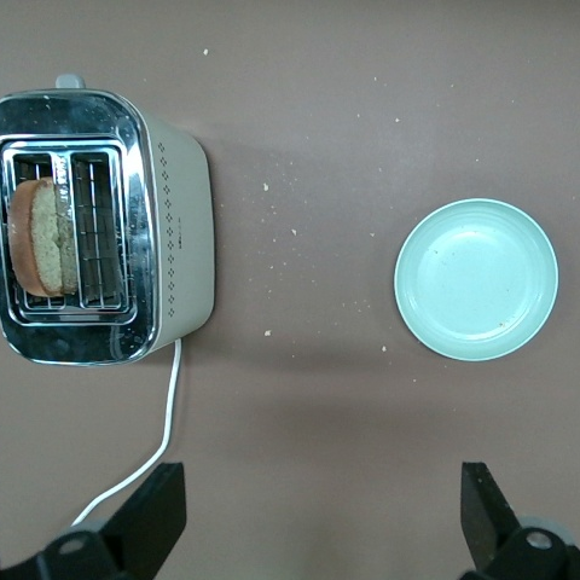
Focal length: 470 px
Question: how much to move the arm left or right and up or down so it lines up with the toaster @ (128, 174)
Answer in cm. Return JSON. Count right and up as positive.
Answer: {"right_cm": -18.8, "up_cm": 14.6}

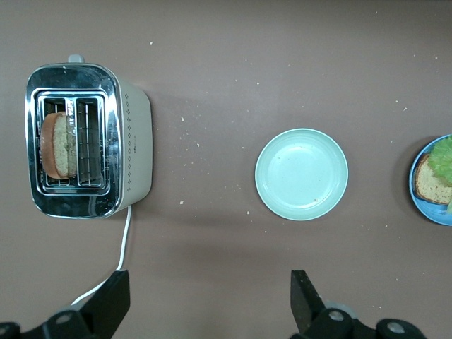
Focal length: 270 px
Question: how much to move the arm left or right and up or down so it lines up with the bread slice @ (58, 155)
Answer in cm. Return JSON. Positive means right and up.
Answer: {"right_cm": -24.2, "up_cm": 6.6}

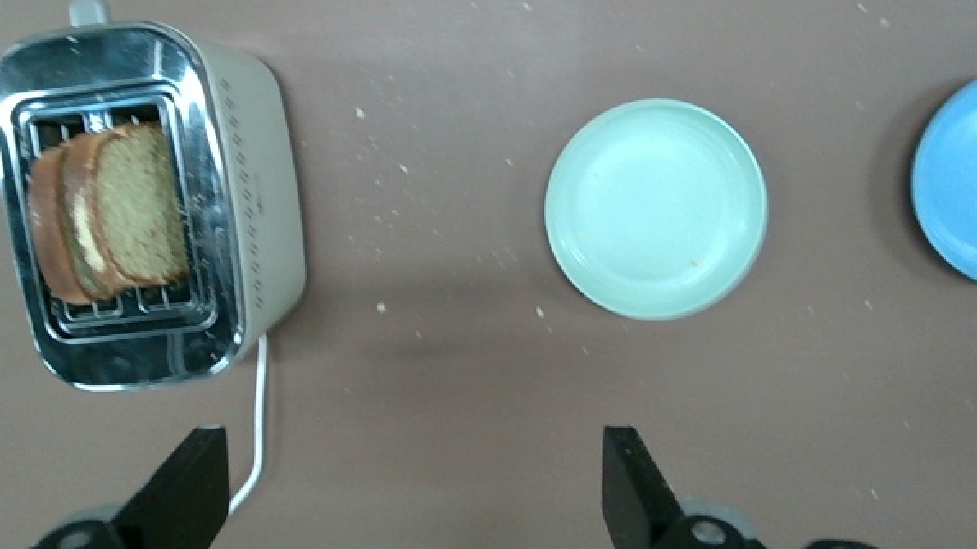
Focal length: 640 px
Question: how much to move the arm left or right and up or down so it lines up with the toaster @ (97, 74)
Answer in cm. Return JSON. Use signs: + is right and up.
Answer: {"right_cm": -22.5, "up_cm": 12.2}

